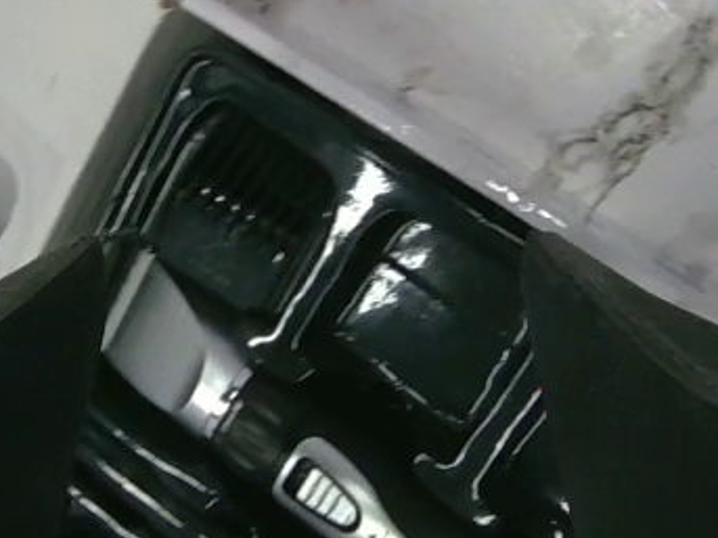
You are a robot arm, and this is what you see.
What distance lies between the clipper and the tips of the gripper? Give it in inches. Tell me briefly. Distance from the fingertips to the clipper: 4.0 inches.
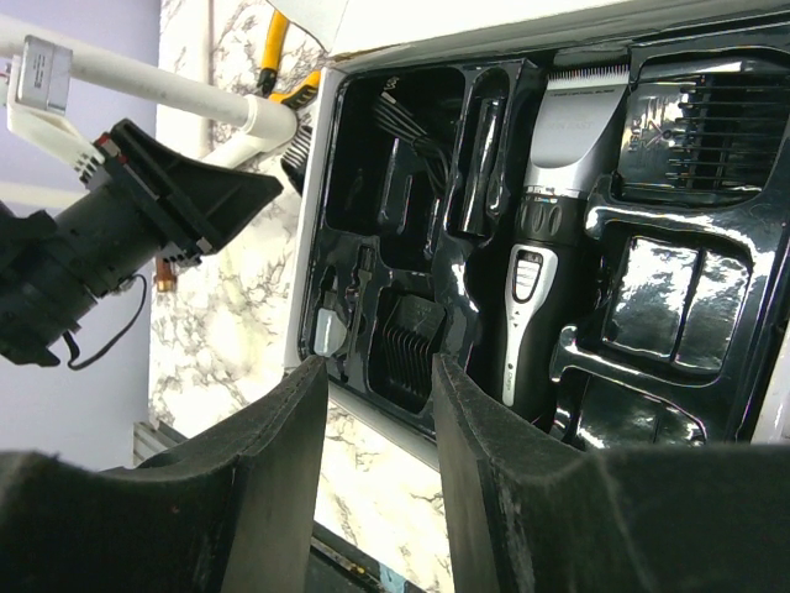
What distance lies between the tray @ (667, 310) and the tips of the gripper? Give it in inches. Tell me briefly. Distance from the fingertips to the tray @ (667, 310): 4.5 inches.
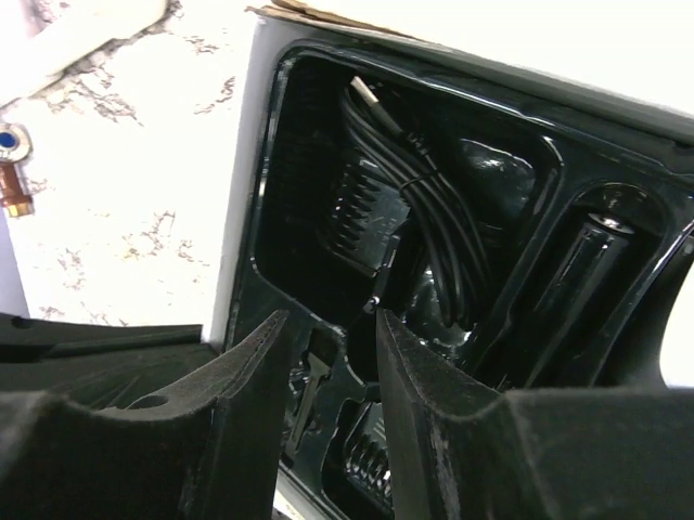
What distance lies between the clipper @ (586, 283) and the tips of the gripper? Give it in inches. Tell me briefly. Distance from the fingertips to the clipper @ (586, 283): 3.1 inches.
